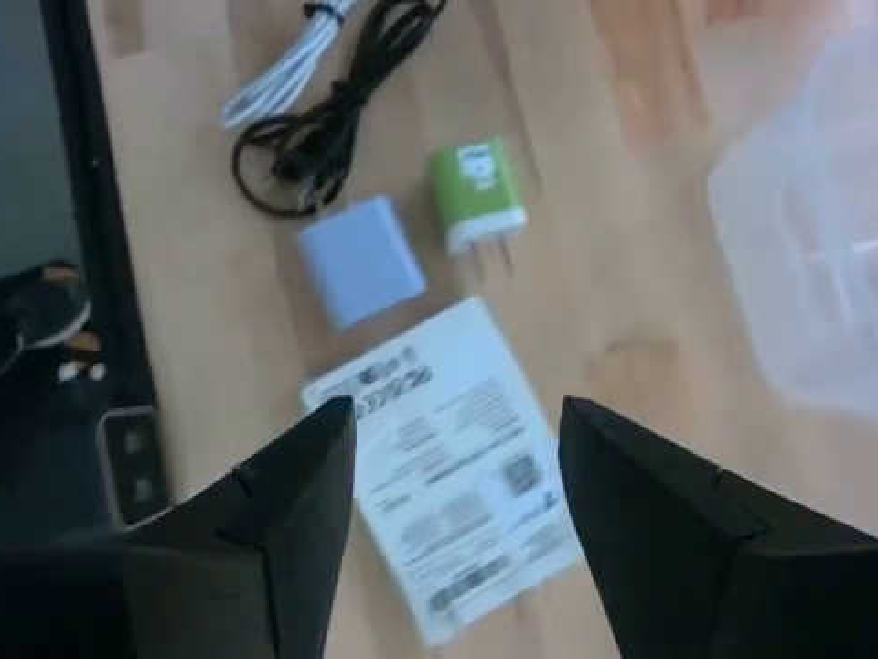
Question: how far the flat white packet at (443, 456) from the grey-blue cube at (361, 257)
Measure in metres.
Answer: 0.085

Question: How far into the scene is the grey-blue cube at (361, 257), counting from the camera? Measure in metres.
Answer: 0.231

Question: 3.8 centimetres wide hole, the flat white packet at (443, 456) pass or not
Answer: No.

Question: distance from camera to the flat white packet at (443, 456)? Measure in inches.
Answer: 9.2

